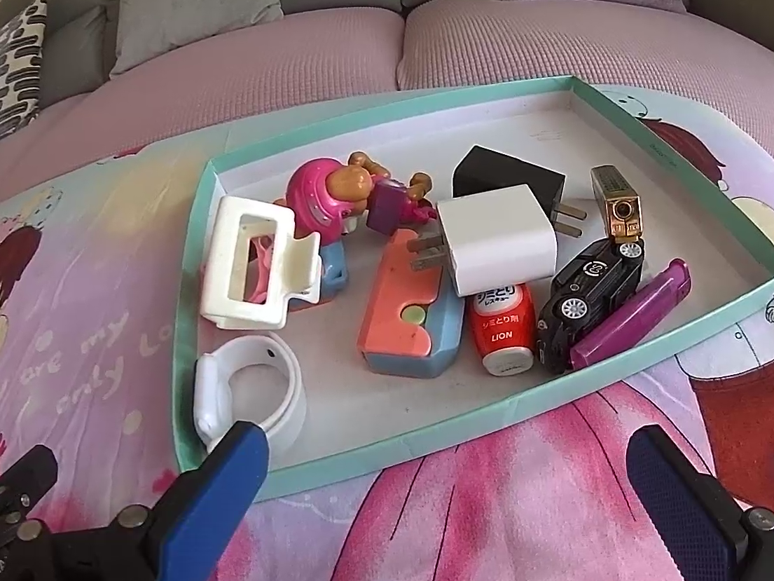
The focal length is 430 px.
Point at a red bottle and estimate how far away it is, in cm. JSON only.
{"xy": [501, 331], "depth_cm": 16.9}
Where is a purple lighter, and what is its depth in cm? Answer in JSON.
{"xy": [634, 315], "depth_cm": 17.1}
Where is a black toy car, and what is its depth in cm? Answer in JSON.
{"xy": [589, 287], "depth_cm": 16.5}
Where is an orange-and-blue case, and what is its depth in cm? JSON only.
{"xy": [410, 323], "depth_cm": 17.5}
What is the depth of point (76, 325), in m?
0.214
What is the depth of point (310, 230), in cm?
18.6
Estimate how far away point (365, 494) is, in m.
0.153
